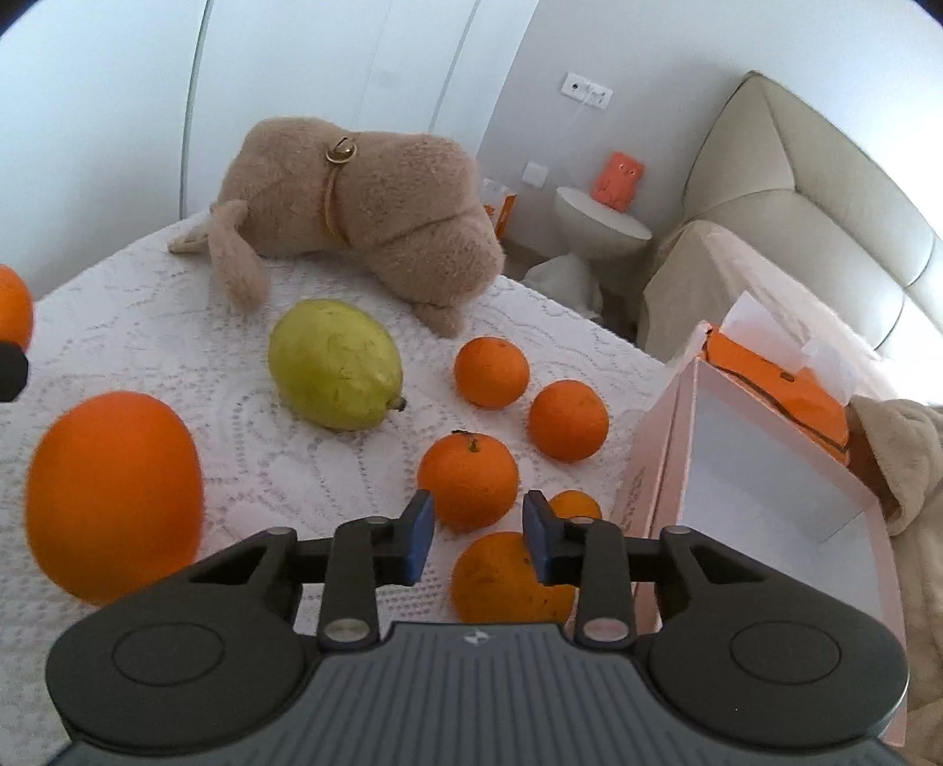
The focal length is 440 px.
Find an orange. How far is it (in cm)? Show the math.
Pixel: (470, 472)
Edges: (444, 437), (496, 521)
Size in pixels = sqrt((496 - 444)^2 + (521 - 437)^2) = 99 px
True size ≈ 4.2 cm
Depth = focal length * true size / size in pixels = 440 * 4.2 / 99 = 18.7 cm
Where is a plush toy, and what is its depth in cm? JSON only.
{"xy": [306, 184], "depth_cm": 23.4}
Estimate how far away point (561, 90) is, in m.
1.209
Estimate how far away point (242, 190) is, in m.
0.230
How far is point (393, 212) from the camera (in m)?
0.242
